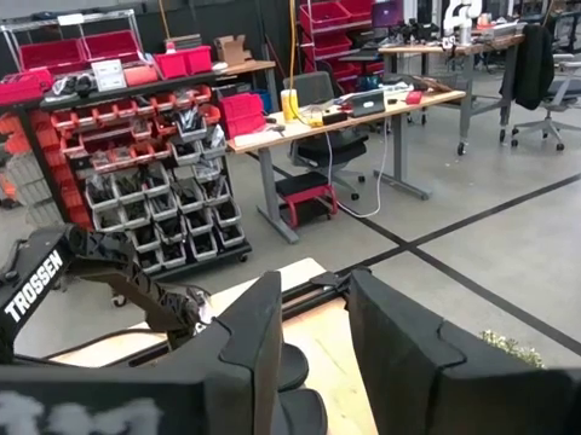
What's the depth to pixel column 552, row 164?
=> Roughly 132.5 inches from the viewpoint.
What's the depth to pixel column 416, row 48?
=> Roughly 144.0 inches from the viewpoint.
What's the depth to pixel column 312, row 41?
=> Roughly 195.7 inches from the viewpoint.
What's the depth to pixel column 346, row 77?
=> Roughly 194.6 inches from the viewpoint.
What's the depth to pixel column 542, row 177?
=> Roughly 125.8 inches from the viewpoint.
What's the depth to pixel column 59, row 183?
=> Roughly 91.2 inches from the viewpoint.
